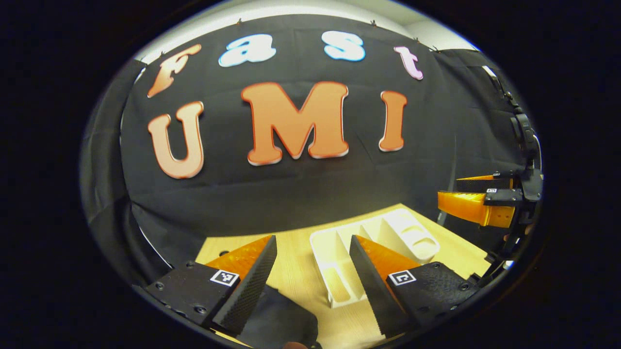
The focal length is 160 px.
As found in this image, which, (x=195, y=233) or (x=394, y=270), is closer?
(x=394, y=270)

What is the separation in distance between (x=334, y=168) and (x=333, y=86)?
363 millimetres

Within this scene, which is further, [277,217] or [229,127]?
[277,217]

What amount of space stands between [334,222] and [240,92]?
756mm

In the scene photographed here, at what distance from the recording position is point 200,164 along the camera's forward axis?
50.1 cm

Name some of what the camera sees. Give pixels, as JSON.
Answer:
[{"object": "dark schoolbag", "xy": [281, 323]}]

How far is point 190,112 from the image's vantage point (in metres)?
0.407

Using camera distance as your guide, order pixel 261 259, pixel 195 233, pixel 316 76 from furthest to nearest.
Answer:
pixel 195 233 > pixel 316 76 > pixel 261 259

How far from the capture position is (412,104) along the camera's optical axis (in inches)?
20.48

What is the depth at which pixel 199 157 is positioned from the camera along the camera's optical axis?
19.24 inches

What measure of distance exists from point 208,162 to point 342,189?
568 mm

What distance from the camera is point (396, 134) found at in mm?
567

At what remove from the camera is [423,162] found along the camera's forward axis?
67.9 centimetres

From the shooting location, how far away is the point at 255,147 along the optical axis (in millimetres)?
513

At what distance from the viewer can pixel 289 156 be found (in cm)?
55.7

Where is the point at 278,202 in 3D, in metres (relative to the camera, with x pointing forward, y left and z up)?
(0.641, 0.133, -0.115)

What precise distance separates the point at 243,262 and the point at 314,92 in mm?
549

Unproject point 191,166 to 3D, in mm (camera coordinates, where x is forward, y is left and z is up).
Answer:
(495, 475, 57)
